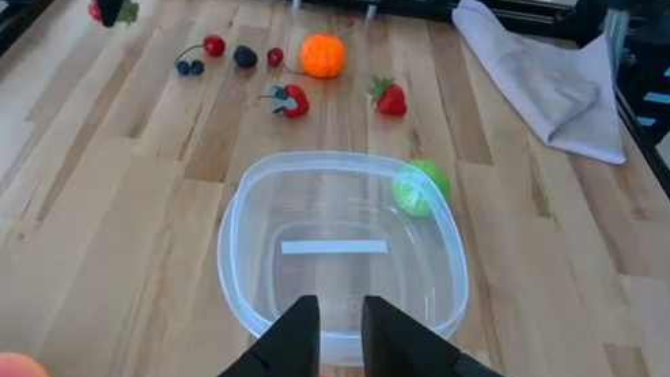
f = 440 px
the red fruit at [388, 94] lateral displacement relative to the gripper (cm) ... right: 7.3
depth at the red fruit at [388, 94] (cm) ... 46.8
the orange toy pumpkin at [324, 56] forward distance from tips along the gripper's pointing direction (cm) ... 43.6
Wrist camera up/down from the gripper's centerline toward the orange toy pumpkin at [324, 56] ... up
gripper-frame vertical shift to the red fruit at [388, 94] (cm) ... up: 4.4
